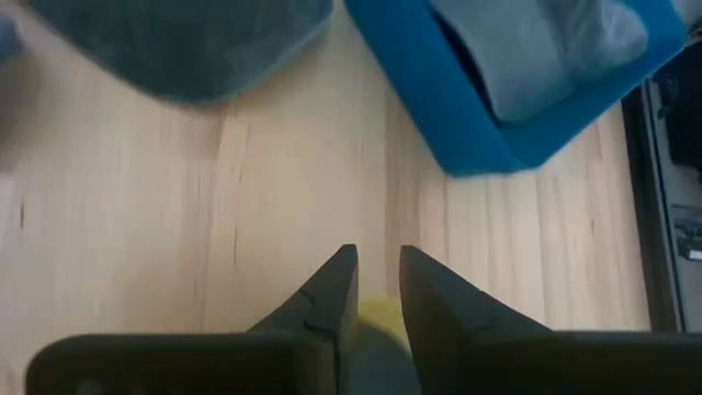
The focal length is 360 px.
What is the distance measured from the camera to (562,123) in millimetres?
259

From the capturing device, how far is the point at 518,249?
0.284m

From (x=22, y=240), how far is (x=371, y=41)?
0.777 ft

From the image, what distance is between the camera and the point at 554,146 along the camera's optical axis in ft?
0.745

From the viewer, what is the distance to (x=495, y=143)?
210mm

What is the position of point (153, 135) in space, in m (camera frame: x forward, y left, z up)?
(0.200, 0.110, 0.036)

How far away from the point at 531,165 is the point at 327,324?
20.0 cm

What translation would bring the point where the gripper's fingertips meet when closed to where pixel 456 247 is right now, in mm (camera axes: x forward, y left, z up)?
(153, -70, -17)

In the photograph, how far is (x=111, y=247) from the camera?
0.604 feet

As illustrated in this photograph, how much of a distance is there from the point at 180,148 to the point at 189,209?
0.036m

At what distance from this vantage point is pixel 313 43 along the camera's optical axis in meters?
0.247

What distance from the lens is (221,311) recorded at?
0.650 feet

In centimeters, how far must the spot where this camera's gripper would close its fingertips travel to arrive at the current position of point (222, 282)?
12.6

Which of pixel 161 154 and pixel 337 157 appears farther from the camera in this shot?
pixel 337 157

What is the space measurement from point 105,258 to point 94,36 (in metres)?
0.112

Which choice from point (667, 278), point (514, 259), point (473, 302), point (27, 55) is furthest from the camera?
point (667, 278)

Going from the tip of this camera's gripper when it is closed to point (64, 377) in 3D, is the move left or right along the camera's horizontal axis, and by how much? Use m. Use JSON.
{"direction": "left", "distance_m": 0.039}

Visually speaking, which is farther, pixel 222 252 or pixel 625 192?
pixel 625 192

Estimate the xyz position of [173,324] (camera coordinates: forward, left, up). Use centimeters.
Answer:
(18.9, 9.3, -6.6)

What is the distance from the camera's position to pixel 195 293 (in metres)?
0.195

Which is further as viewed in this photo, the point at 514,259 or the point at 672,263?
the point at 672,263

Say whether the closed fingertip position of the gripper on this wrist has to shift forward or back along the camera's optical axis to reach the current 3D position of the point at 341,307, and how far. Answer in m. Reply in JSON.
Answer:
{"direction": "back", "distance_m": 0.042}

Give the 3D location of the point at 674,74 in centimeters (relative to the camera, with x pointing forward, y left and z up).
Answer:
(36.4, -33.7, 13.0)

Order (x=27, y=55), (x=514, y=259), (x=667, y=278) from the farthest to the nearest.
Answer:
(x=667, y=278), (x=514, y=259), (x=27, y=55)

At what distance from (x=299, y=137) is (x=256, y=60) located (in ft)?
0.179

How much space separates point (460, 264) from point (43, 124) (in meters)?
0.267

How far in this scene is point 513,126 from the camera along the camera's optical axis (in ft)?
0.964
